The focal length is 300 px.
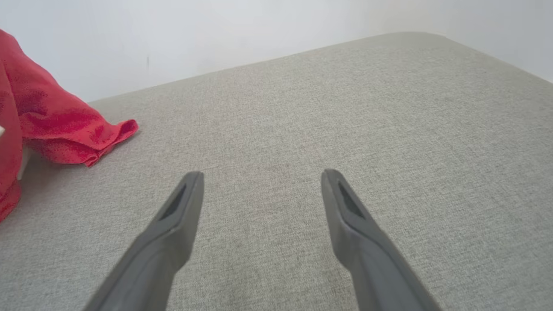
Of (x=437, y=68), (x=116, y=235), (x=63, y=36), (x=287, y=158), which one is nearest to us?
(x=116, y=235)

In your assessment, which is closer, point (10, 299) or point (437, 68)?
point (10, 299)

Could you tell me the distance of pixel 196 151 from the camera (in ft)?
0.826

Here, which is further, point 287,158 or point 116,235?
point 287,158

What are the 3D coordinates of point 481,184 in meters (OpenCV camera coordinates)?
(0.133, 0.019, 0.187)

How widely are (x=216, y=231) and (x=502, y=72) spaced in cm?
33.4

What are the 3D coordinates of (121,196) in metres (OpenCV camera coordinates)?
(-0.118, 0.032, 0.221)

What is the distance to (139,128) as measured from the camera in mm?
303

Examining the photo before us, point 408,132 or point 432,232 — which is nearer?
point 432,232

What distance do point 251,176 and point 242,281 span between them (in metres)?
0.080

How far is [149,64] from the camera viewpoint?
57.1 centimetres

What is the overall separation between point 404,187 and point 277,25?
1.535 feet

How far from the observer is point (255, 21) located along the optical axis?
22.02 inches

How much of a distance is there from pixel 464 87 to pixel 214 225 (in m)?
0.265

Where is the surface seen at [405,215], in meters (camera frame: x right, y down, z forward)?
(0.079, 0.037, 0.177)

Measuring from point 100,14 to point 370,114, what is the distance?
512 mm

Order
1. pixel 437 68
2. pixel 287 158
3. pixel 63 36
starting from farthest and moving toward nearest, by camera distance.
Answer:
pixel 63 36 > pixel 437 68 > pixel 287 158

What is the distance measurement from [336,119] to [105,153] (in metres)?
0.215

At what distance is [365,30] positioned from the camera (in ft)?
1.953

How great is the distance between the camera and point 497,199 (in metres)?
0.176

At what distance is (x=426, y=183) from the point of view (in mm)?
193

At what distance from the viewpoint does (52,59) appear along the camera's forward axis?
1.765 feet

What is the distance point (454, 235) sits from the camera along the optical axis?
16.3 cm
